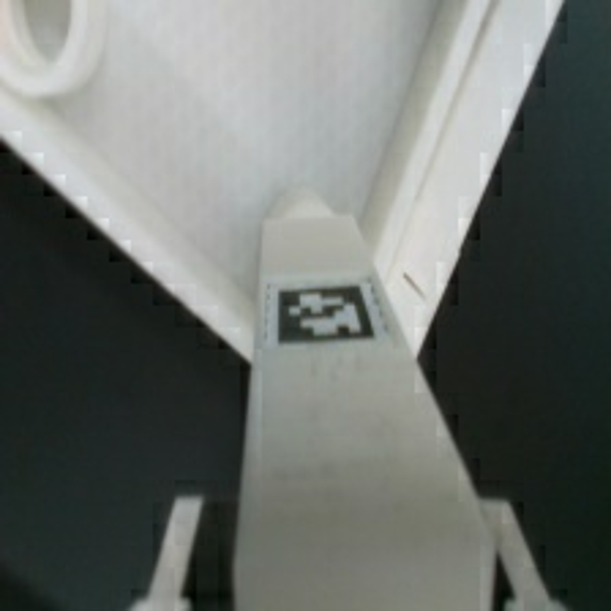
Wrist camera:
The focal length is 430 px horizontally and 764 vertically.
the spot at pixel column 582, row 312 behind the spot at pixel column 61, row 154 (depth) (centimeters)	7.6
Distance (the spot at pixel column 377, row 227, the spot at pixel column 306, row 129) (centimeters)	3.7
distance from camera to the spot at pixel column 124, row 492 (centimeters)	19.0
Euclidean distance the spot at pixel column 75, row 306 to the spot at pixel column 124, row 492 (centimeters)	5.0
